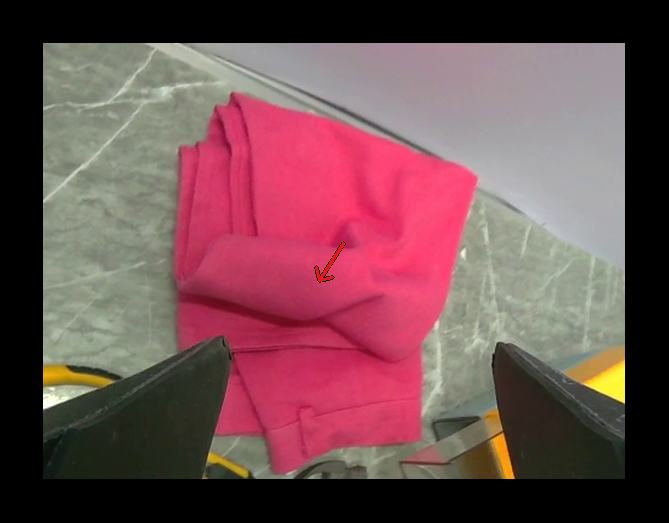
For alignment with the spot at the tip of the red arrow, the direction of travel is left.
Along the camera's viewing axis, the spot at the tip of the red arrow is 37.8 centimetres out.
